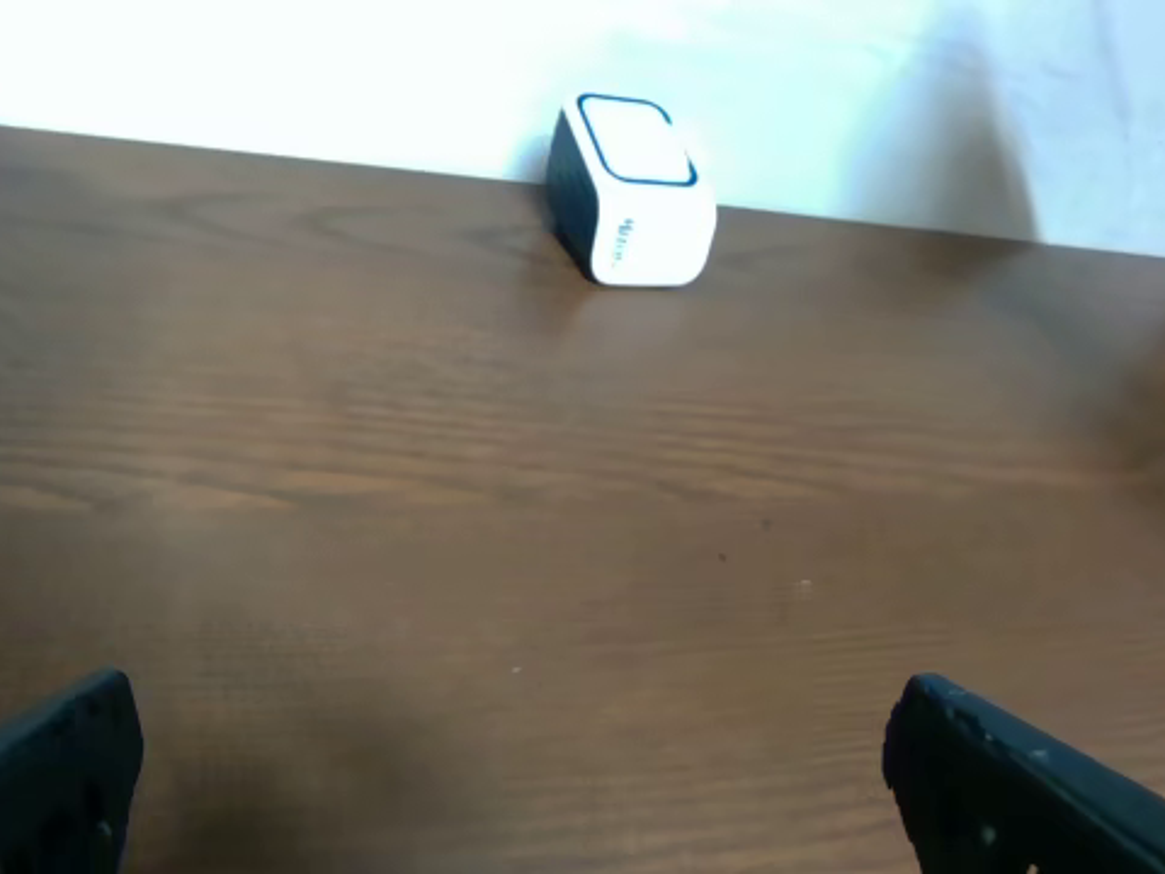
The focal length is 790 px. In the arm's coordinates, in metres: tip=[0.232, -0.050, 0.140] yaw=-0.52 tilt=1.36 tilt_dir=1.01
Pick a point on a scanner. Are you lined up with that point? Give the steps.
Scanner: pixel (629, 190)
Spot straight below the gripper: below the picture
Gap right in the picture ≈ 0.092 m
Gap up in the picture ≈ 0.415 m
Picture right, in the arm's axes = (cos(yaw), sin(yaw)) = (cos(-0.52), sin(-0.52)) = (0.868, -0.497)
Picture up, in the arm's axes = (-sin(yaw), cos(yaw)) = (0.497, 0.868)
Move = gap right × picture right + gap up × picture up = 0.092 × (0.868, -0.497) + 0.415 × (0.497, 0.868) = (0.286, 0.314) m
New position = tip + move = (0.232, -0.050) + (0.286, 0.314) = (0.518, 0.264) m
Length of the move = √(0.286² + 0.314²) = 0.425 m
Lined up (within 0.02 m)? 0.425 ≥ 0.02, so no
